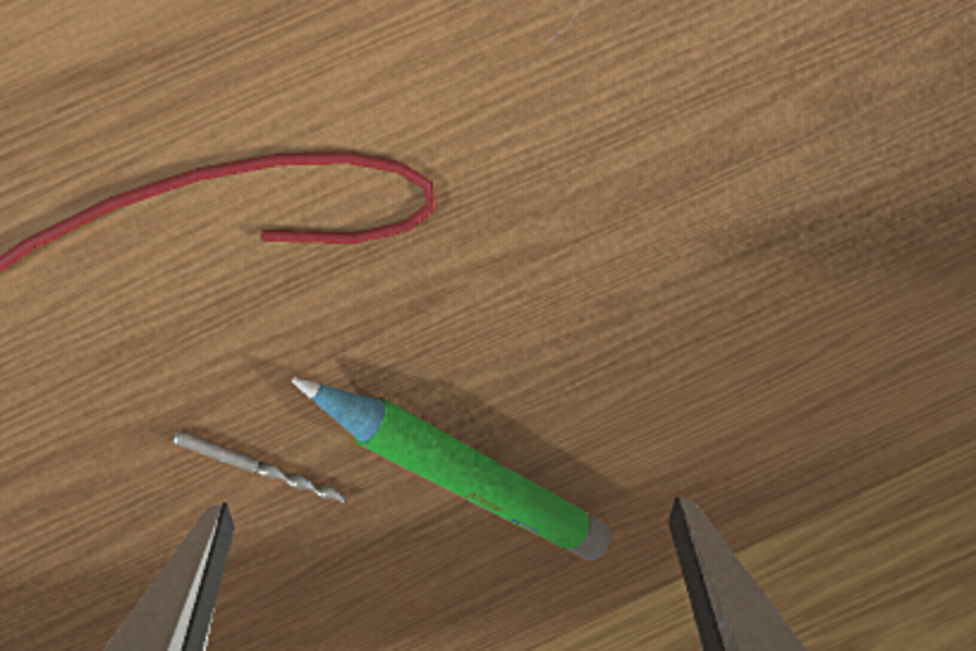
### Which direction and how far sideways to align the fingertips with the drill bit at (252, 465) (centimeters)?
left: 6.0

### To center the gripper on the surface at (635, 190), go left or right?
right

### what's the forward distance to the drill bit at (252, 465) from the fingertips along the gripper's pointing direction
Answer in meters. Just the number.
0.062

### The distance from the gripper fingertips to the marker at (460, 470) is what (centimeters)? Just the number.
9.4

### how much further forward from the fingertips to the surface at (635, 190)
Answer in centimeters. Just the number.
10.4

